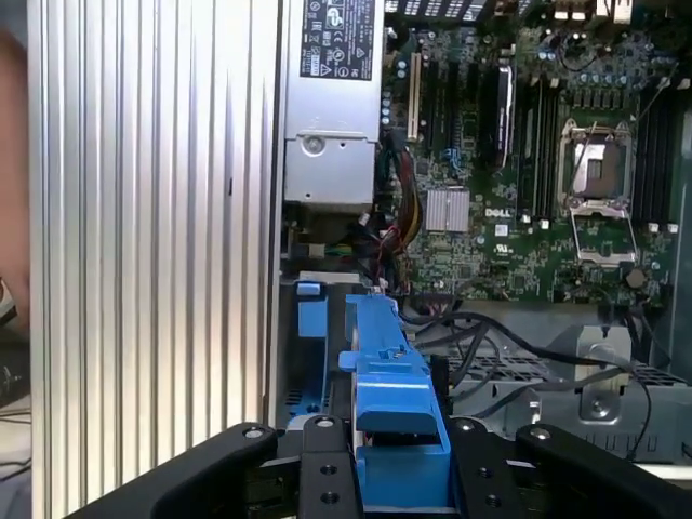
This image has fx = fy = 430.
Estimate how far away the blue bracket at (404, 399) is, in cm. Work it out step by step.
True size: about 2.1 cm
Edge pixels: (355, 408), (435, 394)
Size in pixels = sqrt((435 - 355)^2 + (408 - 394)^2) = 81 px
Distance = focal length * true size / size in pixels = 430 * 2.1 / 81 = 11.1 cm
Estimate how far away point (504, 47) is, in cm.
39.0
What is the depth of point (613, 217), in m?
0.46
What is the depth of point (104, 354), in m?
0.50
